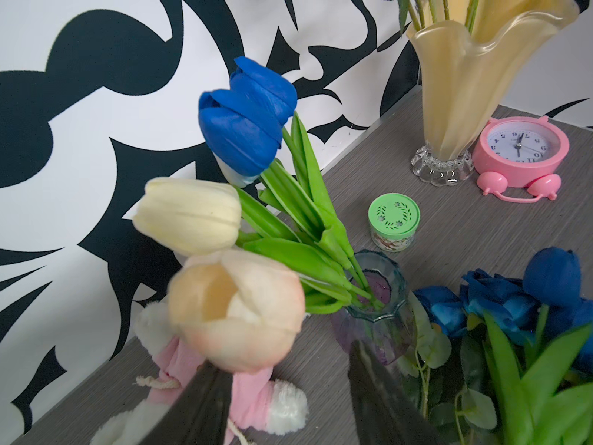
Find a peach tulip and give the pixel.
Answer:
(236, 308)

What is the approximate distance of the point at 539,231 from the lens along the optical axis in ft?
1.142

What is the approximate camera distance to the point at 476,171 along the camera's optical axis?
0.417 m

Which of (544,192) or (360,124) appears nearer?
(544,192)

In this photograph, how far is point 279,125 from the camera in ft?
0.433

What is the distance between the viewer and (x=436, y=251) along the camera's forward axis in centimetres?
36.5

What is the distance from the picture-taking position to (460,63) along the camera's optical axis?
0.262 metres

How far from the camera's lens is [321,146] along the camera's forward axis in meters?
0.489

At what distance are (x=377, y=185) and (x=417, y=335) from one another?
24.7 cm

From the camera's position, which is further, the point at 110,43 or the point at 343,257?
the point at 110,43

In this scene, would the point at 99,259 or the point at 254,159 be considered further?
the point at 99,259

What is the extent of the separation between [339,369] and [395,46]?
1.778 ft

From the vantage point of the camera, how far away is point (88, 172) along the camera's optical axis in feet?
0.881

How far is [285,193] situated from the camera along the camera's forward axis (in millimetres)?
161

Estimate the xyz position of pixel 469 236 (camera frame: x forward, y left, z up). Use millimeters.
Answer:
(366, -246, -18)

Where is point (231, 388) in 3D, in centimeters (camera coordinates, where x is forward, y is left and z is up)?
(7.8, 2.1, -4.8)

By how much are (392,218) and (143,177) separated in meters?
0.334

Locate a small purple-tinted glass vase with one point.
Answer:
[375, 327]

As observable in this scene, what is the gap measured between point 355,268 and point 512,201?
31.8 cm
